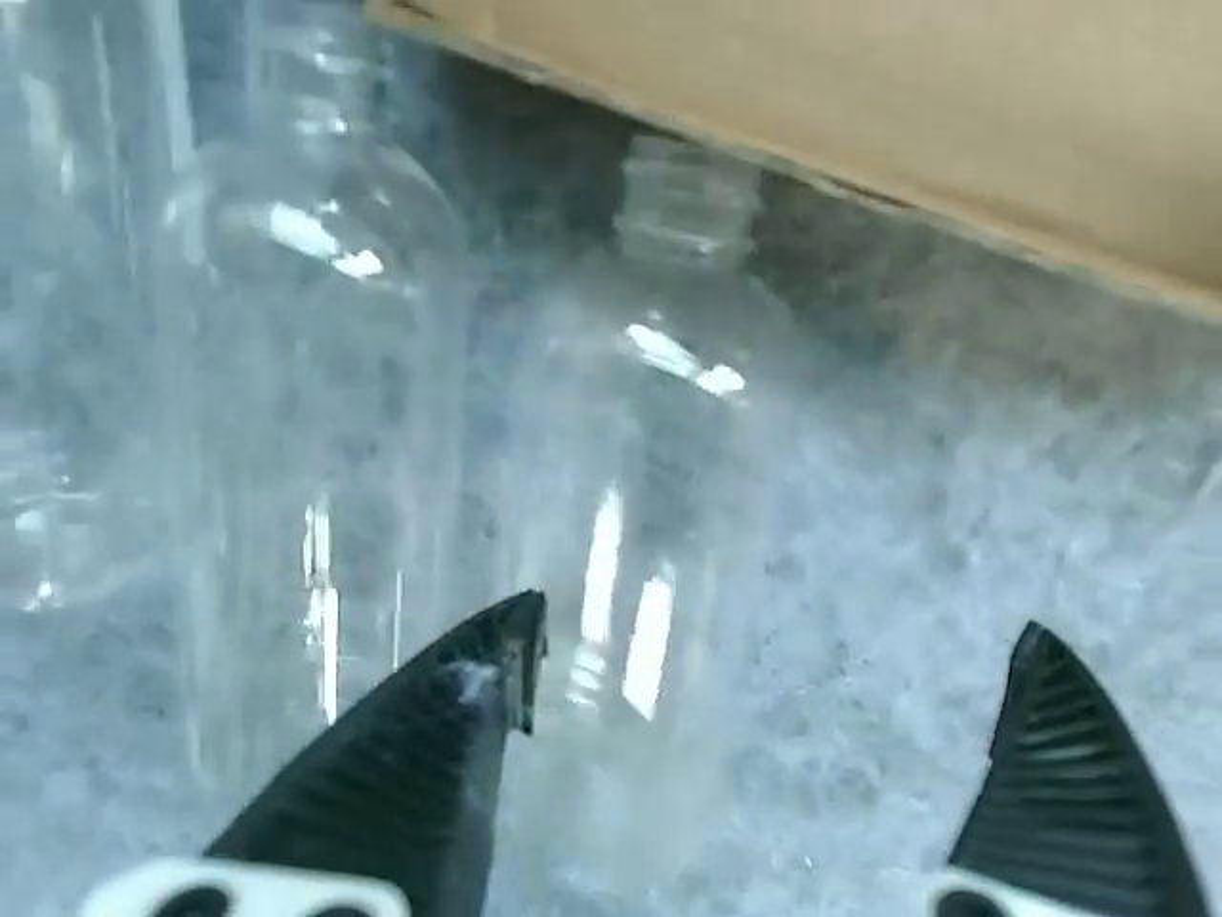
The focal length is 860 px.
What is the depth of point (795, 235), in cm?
13.0
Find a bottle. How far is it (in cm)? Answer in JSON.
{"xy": [312, 304], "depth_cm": 13.7}
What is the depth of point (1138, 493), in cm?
14.3
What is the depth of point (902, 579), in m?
0.151
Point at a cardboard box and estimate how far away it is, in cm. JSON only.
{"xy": [1051, 125], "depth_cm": 12.2}
